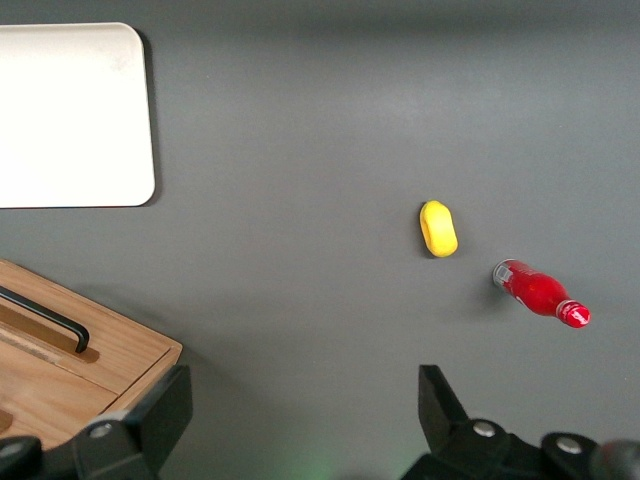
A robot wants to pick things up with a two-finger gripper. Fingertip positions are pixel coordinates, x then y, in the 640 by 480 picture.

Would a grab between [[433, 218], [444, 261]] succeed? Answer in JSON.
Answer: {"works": false, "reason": "finger_hits_object"}

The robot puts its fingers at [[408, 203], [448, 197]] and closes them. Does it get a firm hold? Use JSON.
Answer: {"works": false, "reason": "slips"}

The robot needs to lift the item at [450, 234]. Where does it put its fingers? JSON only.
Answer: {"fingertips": [[416, 233], [455, 223]]}

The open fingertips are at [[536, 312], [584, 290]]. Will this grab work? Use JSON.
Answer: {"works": true}

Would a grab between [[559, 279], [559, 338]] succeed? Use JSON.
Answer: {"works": true}

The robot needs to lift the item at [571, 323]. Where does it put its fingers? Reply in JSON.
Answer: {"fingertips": [[543, 324], [575, 286]]}

